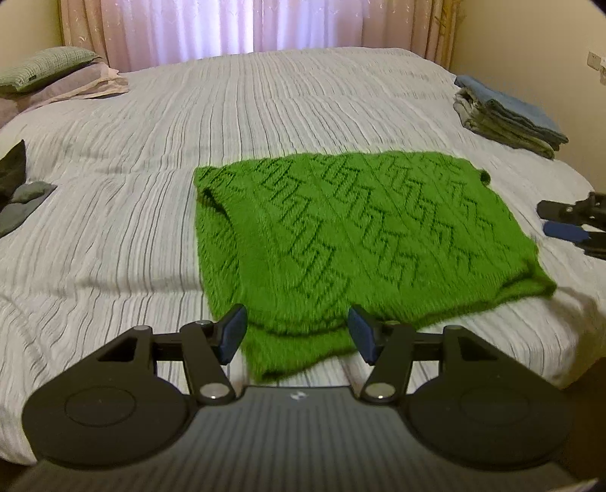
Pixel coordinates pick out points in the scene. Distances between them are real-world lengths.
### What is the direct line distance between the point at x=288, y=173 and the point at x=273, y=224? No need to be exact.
4 inches.

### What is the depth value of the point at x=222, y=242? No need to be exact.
10 inches.

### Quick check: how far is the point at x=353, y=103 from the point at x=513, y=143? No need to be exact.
17 inches.

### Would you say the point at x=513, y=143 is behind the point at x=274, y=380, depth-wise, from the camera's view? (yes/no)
Yes.

